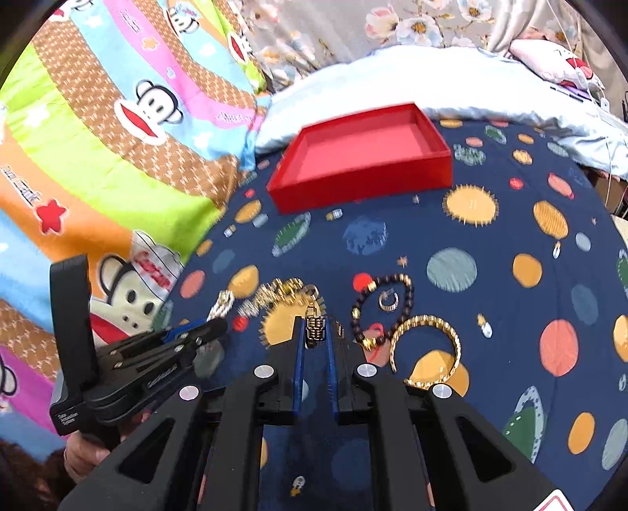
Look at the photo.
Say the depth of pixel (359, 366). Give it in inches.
3.0 inches

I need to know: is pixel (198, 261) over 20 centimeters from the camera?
yes

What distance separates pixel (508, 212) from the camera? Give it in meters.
0.206 meters

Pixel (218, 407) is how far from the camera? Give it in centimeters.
6.1 centimeters

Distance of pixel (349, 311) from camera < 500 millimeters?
yes

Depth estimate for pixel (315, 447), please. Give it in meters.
0.150 meters

